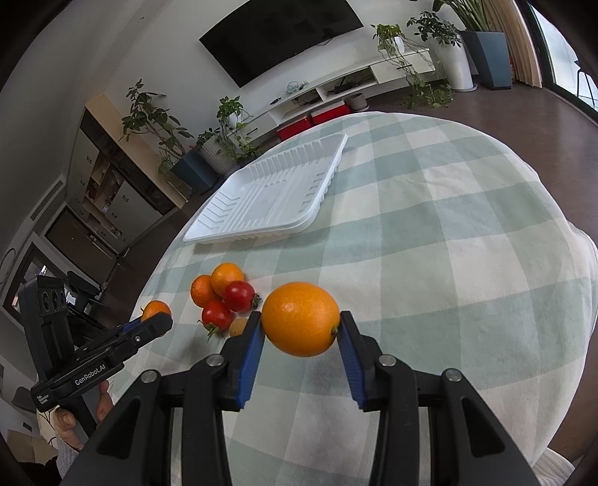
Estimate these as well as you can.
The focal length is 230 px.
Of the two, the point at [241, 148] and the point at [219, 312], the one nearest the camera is the point at [219, 312].
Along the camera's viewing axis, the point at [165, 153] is 2.33 metres out.
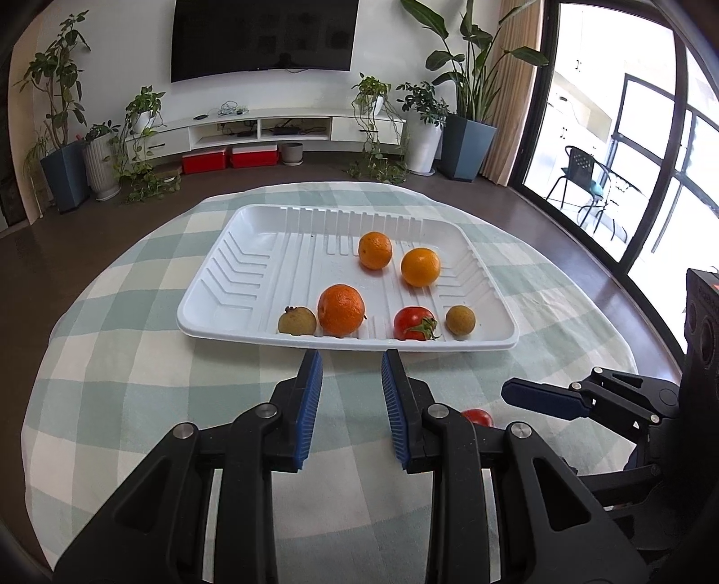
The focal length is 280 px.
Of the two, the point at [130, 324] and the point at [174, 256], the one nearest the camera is the point at [130, 324].
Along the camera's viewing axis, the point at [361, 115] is 1.63 metres out.
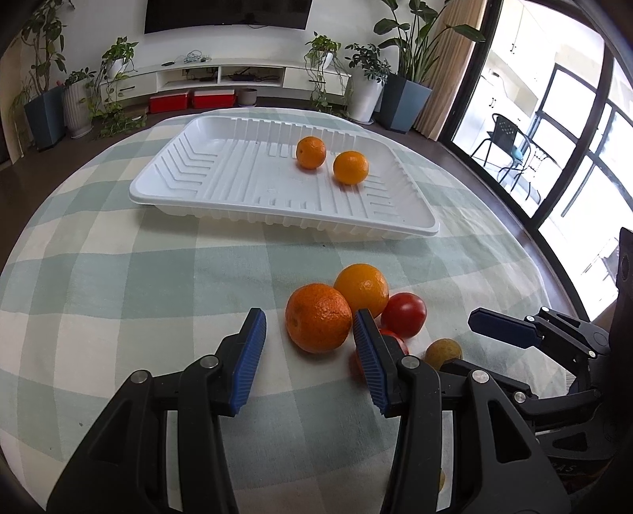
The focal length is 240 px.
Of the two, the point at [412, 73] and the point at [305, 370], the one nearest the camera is the point at [305, 370].
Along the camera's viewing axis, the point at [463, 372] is 0.10 metres out.
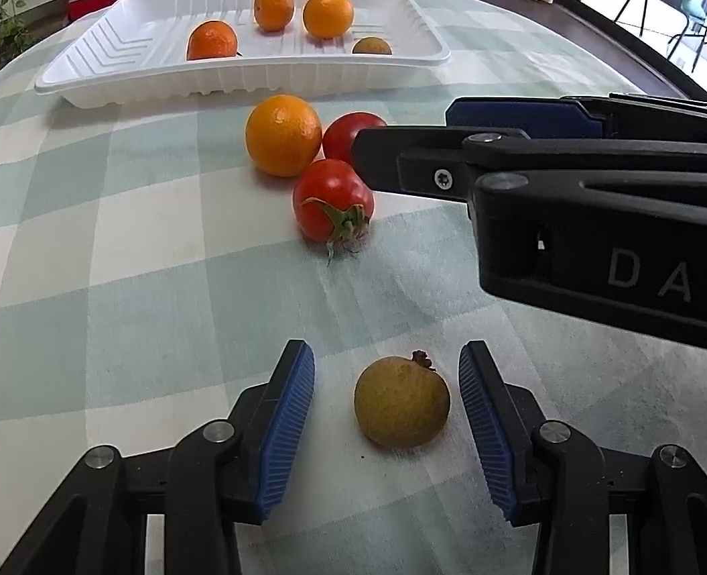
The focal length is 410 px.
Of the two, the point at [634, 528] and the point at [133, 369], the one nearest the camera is the point at [634, 528].
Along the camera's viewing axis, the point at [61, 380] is 0.12 metres out.
